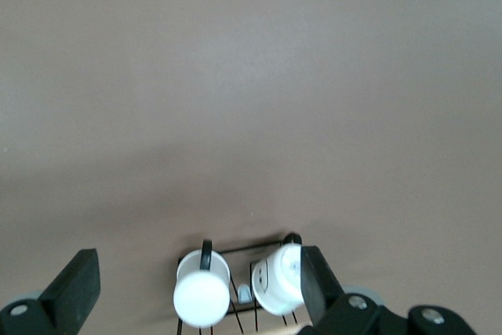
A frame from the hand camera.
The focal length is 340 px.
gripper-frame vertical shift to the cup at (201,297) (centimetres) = 23.4 down
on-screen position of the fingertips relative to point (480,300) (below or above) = above
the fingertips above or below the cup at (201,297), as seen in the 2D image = above
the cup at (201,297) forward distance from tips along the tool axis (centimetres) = 32.5
